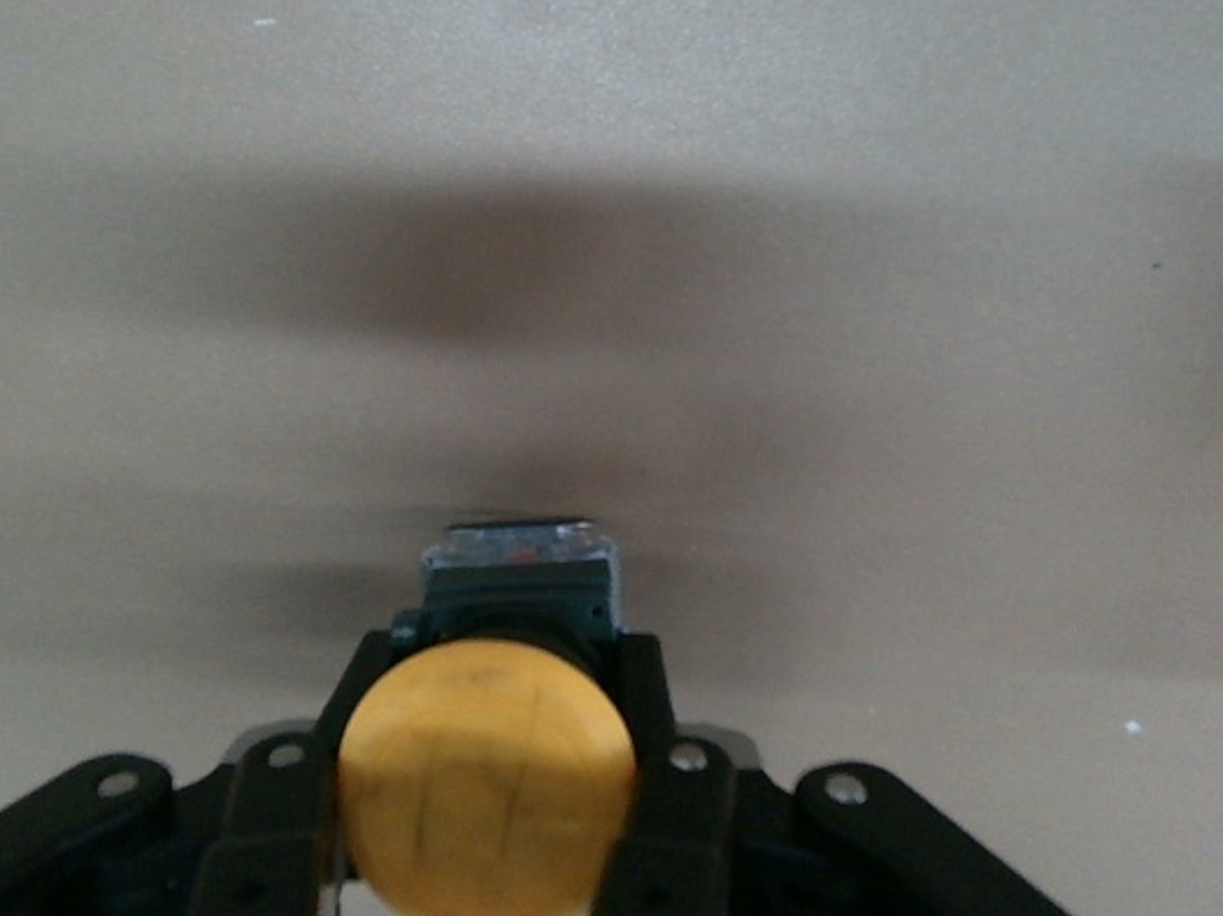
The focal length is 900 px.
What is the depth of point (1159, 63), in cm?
16.7
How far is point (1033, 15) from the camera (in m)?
0.164
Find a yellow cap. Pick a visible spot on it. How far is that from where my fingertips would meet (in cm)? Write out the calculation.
Where the fingertips would meet: at (516, 689), depth: about 16.4 cm
Yellow cap: at (484, 763), depth: about 11.0 cm
Forward = object depth - fingertip depth = 11.0 - 16.4 = -5.4 cm
Right of the fingertips: about 0.0 cm
Down from the fingertips: about -1.0 cm
Straight-line distance = sqrt(forward^2 + right^2 + down^2) = sqrt((-5.4)^2 + 0.0^2 + (-1.0)^2) = 5.5 cm
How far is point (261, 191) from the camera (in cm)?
17.1
